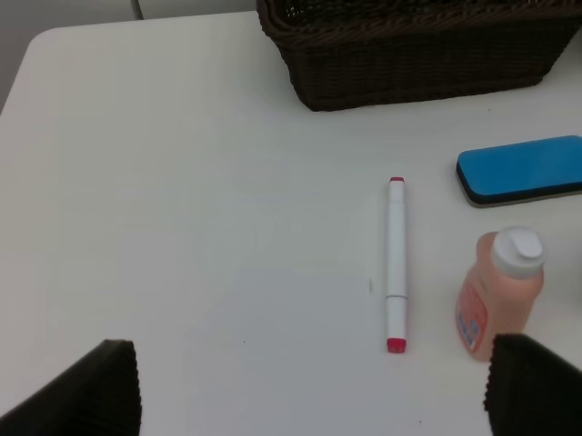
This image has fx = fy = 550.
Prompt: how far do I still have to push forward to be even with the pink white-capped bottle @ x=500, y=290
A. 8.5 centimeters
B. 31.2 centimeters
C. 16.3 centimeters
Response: C. 16.3 centimeters

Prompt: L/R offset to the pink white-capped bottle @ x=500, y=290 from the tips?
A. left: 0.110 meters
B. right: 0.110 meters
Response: B. right: 0.110 meters

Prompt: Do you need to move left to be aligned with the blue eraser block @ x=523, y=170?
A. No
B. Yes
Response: A. No

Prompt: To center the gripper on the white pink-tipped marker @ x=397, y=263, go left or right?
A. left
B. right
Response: B. right

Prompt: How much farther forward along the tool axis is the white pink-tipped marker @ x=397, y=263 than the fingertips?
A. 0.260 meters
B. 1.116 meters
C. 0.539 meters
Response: A. 0.260 meters

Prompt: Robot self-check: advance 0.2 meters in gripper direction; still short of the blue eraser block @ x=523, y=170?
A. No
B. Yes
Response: B. Yes

